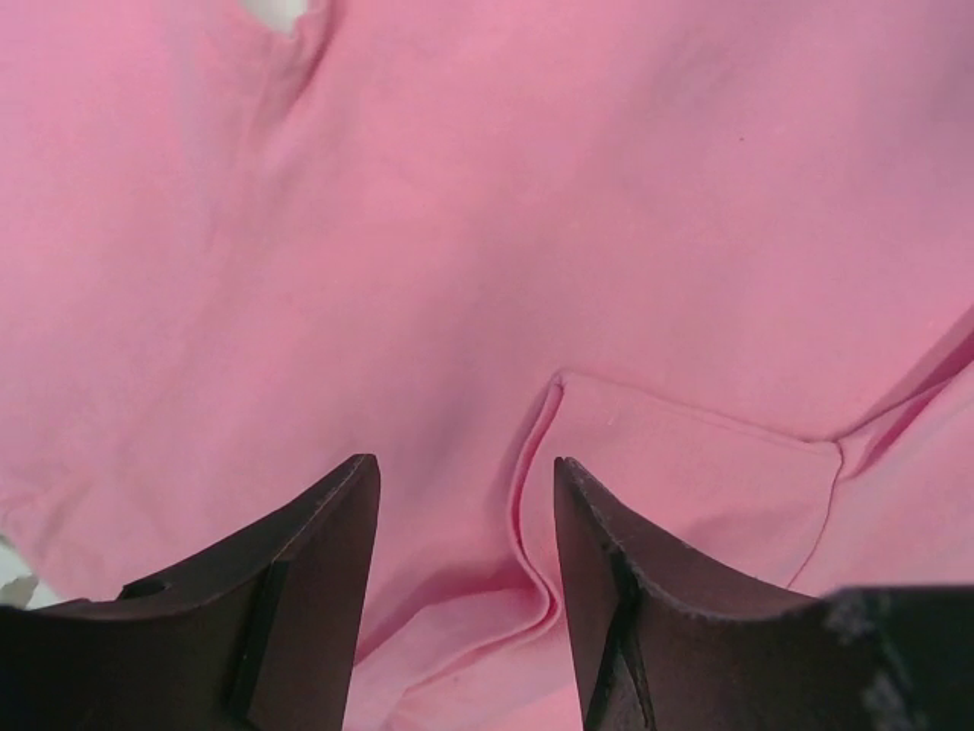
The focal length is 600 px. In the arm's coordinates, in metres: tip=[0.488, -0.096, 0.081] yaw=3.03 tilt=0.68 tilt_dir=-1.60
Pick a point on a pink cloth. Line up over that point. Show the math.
Pink cloth: at (296, 252)
Spot straight below the gripper: (483, 406)
Error right in the image: about -0.068 m
Error up in the image: about 0.055 m
Image right, in the arm's axes = (cos(yaw), sin(yaw)) = (cos(3.03), sin(3.03)) = (-0.994, 0.111)
Image up, in the arm's axes = (-sin(yaw), cos(yaw)) = (-0.111, -0.994)
Move = error right * image right + error up * image up = -0.068 * (-0.994, 0.111) + 0.055 * (-0.111, -0.994) = (0.061, -0.062) m
New position = tip + move = (0.488, -0.096) + (0.061, -0.062) = (0.549, -0.158) m
Length of the move = sqrt(0.061^2 + (-0.062)^2) = 0.087 m
Lined up before the move (within 0.02 m)? 0.087 >= 0.02, so no
